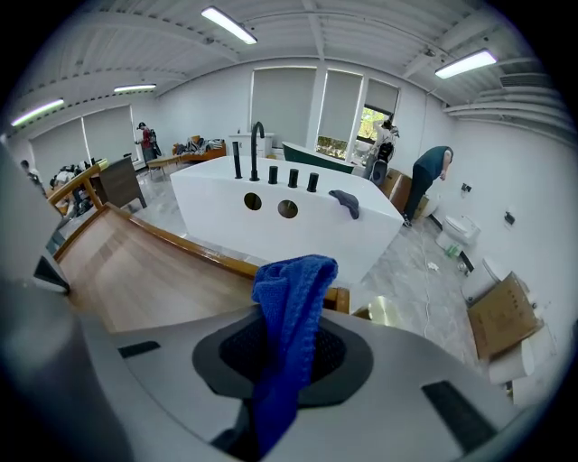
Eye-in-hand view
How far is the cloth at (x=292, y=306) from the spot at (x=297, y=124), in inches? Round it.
156
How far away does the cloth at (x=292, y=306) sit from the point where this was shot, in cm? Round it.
7
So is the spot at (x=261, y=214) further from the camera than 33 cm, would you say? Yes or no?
yes
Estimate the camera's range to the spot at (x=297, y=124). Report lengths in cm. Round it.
281
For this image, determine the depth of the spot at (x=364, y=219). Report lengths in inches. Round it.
24
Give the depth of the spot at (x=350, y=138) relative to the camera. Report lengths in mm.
2711
